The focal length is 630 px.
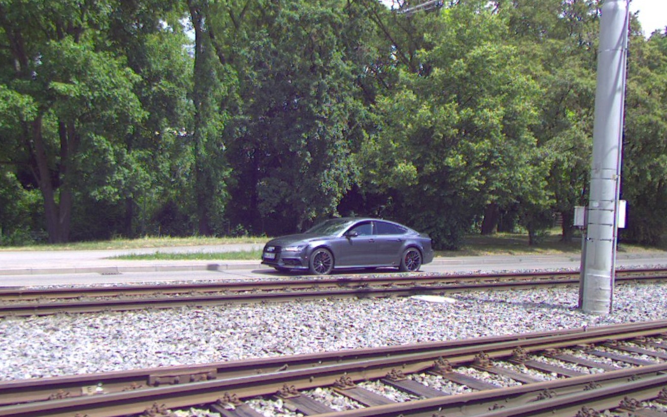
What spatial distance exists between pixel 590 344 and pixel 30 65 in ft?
59.3

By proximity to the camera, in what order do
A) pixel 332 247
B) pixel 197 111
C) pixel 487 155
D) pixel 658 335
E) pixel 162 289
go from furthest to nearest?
pixel 197 111
pixel 487 155
pixel 332 247
pixel 162 289
pixel 658 335

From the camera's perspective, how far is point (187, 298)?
9.36 metres

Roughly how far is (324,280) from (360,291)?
1.54m

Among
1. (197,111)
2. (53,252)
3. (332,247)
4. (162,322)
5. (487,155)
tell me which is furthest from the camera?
(197,111)

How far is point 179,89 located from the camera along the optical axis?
24281mm

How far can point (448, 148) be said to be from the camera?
76.7 ft

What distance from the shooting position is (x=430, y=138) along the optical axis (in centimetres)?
2343

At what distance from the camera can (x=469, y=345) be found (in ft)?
21.9

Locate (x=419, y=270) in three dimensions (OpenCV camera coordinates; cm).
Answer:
(200, 141, 1537)

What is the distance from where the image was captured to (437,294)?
1126 centimetres

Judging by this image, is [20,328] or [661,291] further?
[661,291]

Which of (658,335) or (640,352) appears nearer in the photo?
(640,352)

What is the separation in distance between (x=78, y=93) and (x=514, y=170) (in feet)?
50.7

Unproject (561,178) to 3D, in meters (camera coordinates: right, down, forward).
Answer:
(9.29, -1.17, 27.42)

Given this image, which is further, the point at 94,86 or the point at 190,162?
the point at 190,162

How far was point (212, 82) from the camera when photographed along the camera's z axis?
1162 inches

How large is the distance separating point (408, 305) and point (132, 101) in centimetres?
1420

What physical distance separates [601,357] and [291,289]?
4.86m

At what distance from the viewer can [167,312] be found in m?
8.51

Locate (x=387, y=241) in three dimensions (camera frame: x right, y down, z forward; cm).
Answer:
(132, 81, 1652)

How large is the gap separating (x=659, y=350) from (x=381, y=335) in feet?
10.3

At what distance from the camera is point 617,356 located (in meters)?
7.34
